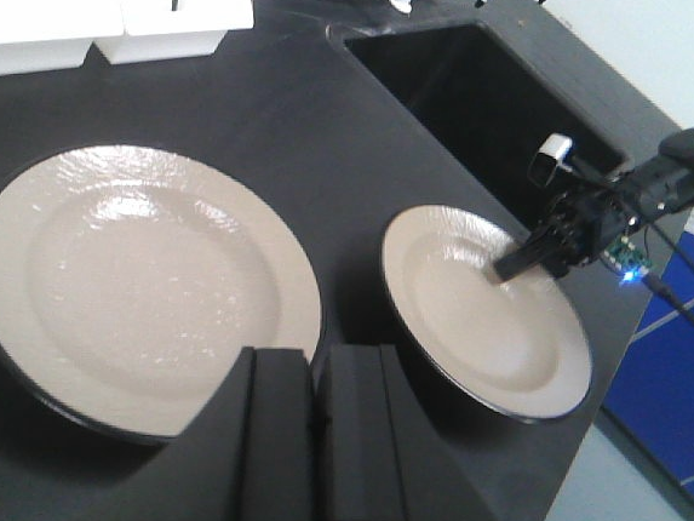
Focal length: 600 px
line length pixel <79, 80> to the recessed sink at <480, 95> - 83 centimeters
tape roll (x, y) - Not in the image
